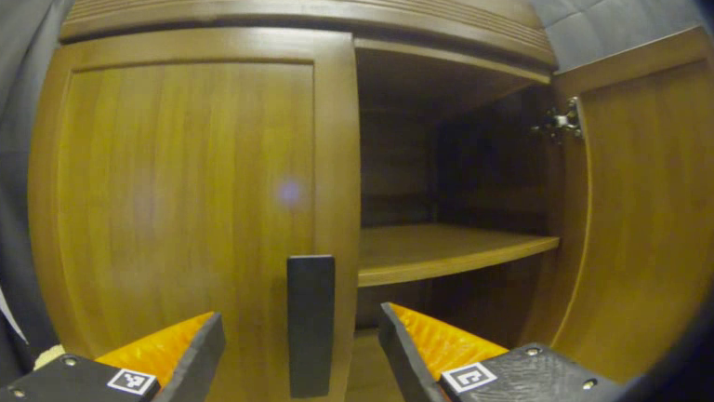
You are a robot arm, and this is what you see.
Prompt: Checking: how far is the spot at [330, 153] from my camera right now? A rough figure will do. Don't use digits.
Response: twenty-two centimetres

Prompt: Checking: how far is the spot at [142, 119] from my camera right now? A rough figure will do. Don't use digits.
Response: seventeen centimetres

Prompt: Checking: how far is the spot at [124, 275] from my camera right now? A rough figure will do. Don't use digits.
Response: eighteen centimetres

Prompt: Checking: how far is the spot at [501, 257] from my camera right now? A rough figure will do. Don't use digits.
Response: thirty-one centimetres

